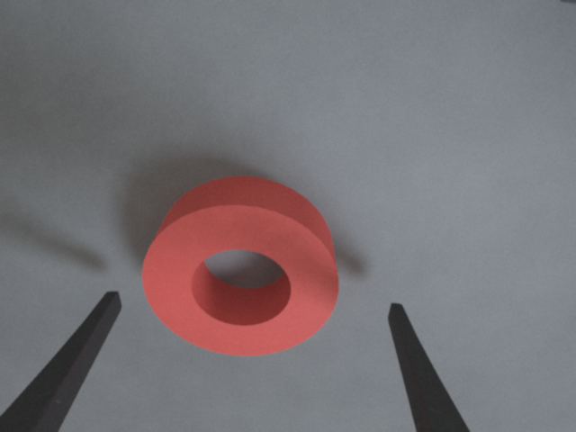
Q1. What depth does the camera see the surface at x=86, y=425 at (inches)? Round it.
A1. The depth is 8 inches.

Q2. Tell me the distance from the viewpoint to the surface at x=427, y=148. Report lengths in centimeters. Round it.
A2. Its depth is about 12 centimeters.

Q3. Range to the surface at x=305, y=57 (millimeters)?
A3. Somewhere near 108 millimeters.

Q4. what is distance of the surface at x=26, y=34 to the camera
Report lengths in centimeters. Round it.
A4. Estimated at 11 centimeters.

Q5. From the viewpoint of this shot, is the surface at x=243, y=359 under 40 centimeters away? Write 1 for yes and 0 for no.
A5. 1

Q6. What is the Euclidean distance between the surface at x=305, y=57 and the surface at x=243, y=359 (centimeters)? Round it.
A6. Looks like 13 centimeters.

